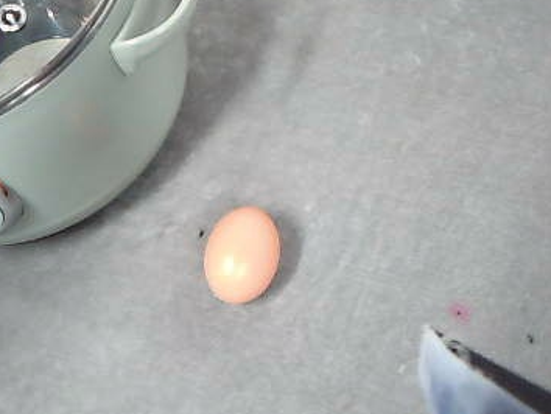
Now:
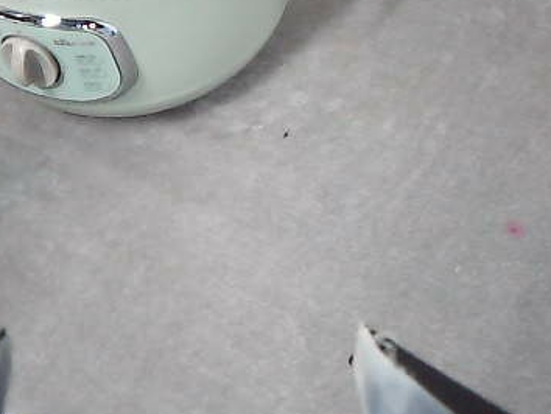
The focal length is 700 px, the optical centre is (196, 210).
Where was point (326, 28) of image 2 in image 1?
[233, 104]
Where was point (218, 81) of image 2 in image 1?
[118, 189]
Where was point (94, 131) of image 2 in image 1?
out of view
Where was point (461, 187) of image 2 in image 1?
[395, 269]
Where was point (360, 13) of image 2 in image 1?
[267, 81]
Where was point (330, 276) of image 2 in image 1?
[263, 397]
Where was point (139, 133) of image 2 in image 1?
[47, 254]
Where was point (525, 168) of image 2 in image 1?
[463, 237]
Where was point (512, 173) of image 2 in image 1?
[450, 244]
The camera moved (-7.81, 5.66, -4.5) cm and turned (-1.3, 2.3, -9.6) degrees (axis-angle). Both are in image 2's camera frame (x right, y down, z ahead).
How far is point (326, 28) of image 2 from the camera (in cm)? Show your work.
Same point in image 1: (233, 104)
Lens distortion: small
Without the rotation = (233, 104) rotated by (1.3, -2.3, 9.6) degrees = (224, 93)
Parallax in x = 224 - 326 = -102 px
Pixels from centre = 224 - 196 = 28 px
Depth = (focal length * move right - pixels from centre * move ahead) / parallax = (700 * (-7.81) - 28 * (-4.5)) / (-102) = (-5467 - (-126)) / (-102) = -5341 / (-102) = 52.4 cm
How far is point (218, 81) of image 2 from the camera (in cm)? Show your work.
Same point in image 1: (118, 189)
Lens distortion: small
Without the rotation = (118, 189) rotated by (1.3, -2.3, 9.6) degrees = (95, 158)
Parallax in x = 95 - 218 = -123 px
Pixels from centre = 95 - 196 = -101 px
Depth = (focal length * move right - pixels from centre * move ahead) / parallax = (700 * (-7.81) - (-101) * (-4.5)) / (-123) = (-5467 - 454.5) / (-123) = -5921.5 / (-123) = 48.1 cm
